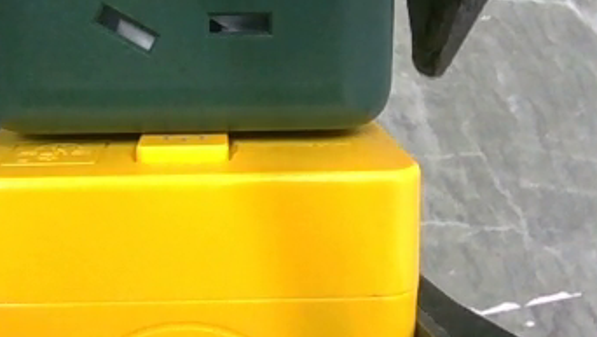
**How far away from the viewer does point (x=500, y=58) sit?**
About 13.4 in.

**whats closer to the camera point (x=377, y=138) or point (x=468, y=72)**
Point (x=377, y=138).

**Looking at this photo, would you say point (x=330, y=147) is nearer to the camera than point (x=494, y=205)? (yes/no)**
Yes.

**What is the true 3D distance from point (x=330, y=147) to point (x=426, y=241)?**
About 9.5 in.

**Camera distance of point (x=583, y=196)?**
About 13.4 in.

